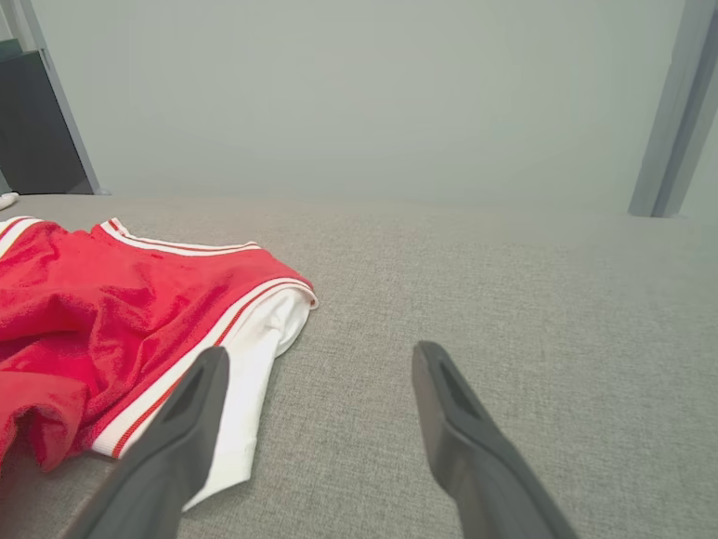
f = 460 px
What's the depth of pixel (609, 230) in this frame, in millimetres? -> 383mm
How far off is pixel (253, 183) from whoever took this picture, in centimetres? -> 83cm
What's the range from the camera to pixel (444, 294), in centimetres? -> 30cm
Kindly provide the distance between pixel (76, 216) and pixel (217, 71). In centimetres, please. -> 39cm
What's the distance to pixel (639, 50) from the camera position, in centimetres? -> 61cm
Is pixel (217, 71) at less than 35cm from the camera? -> no
